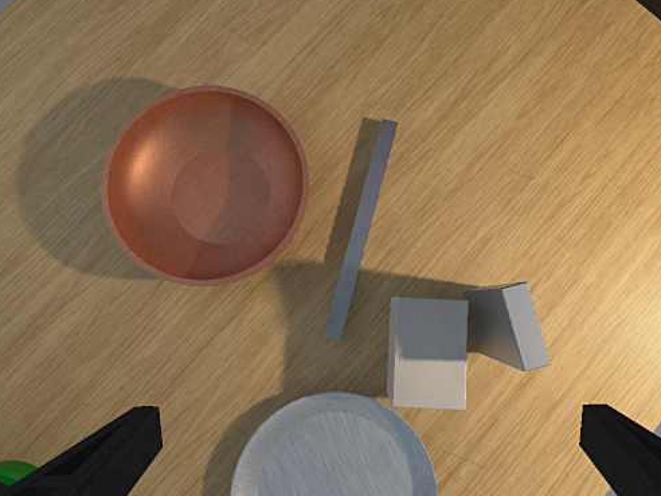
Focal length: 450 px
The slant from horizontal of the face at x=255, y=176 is 0°.
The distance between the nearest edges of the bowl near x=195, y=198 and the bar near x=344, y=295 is 1.7 inches.
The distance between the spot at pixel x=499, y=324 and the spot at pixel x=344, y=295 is 5.0 inches.
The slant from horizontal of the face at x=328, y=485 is 0°.
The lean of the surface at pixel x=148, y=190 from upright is 57°.
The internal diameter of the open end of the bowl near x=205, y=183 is 5.9 inches.
